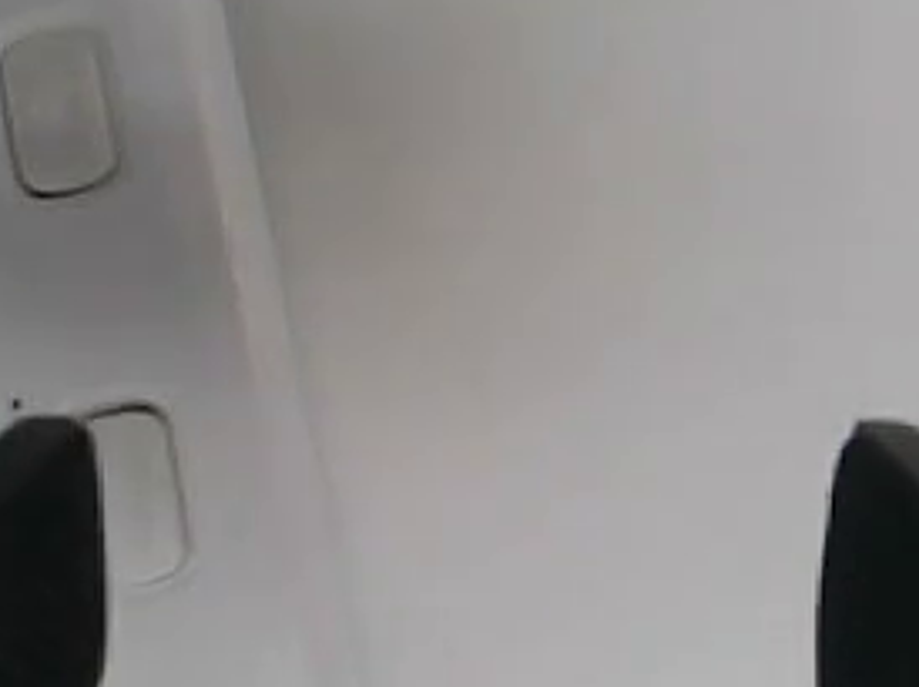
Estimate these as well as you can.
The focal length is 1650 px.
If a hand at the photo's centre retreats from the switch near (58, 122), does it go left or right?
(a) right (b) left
a

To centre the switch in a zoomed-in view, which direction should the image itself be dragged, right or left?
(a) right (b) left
a

